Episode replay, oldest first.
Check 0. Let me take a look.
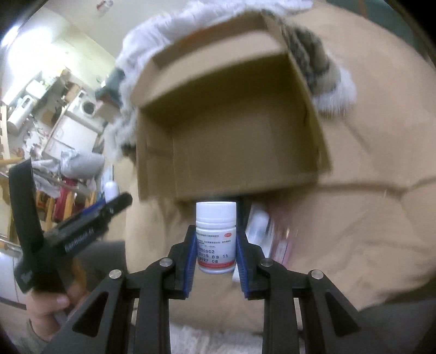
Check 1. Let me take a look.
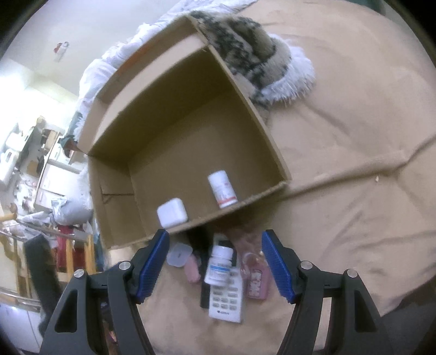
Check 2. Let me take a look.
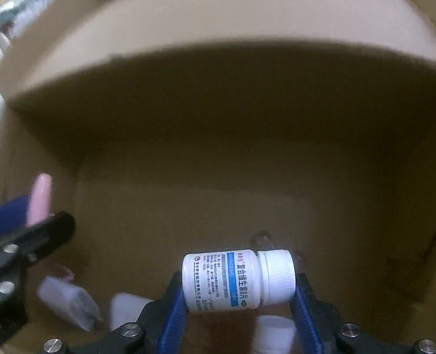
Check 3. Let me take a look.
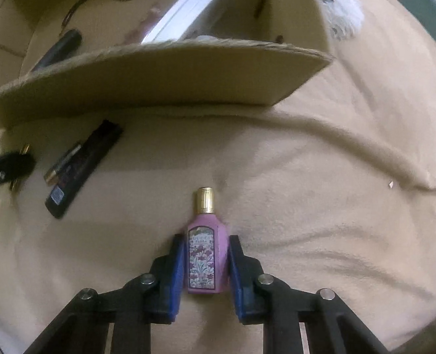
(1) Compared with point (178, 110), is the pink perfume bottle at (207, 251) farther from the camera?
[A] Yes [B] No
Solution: [B] No
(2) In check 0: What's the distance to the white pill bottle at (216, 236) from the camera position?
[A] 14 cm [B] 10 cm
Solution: [B] 10 cm
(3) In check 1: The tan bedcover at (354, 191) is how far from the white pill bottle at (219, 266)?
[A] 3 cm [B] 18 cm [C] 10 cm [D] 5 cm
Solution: [B] 18 cm
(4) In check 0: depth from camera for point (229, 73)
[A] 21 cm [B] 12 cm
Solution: [A] 21 cm
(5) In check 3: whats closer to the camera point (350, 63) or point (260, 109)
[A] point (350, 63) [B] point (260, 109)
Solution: [B] point (260, 109)
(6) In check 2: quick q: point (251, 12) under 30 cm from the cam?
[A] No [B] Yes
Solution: [B] Yes
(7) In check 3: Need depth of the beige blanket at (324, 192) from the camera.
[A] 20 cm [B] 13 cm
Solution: [B] 13 cm
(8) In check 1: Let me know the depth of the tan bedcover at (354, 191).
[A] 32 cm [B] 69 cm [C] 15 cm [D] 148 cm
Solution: [C] 15 cm
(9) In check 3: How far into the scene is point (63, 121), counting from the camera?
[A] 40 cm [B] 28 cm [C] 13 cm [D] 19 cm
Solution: [C] 13 cm
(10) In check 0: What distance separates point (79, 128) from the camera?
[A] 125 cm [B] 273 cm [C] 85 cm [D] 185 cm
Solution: [D] 185 cm
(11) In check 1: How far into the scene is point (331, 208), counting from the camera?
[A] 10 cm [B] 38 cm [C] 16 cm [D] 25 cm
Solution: [C] 16 cm
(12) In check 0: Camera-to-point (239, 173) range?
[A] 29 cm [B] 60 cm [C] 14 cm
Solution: [A] 29 cm
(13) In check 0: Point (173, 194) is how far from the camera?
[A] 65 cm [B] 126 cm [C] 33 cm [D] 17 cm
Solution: [C] 33 cm
